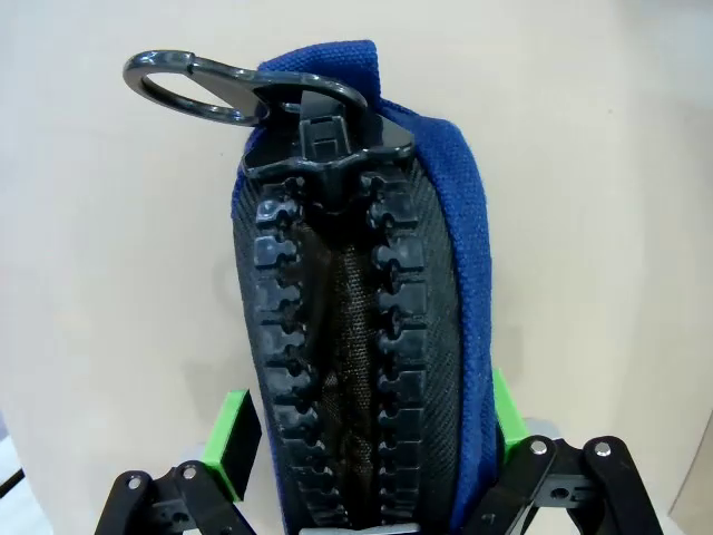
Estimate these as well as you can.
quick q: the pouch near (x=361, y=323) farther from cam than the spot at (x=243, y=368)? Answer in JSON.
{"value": false}

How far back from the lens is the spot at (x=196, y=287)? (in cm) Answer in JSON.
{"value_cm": 17.0}

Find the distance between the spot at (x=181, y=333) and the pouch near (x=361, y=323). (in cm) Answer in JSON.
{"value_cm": 12.5}

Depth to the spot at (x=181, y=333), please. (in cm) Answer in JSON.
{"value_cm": 17.4}

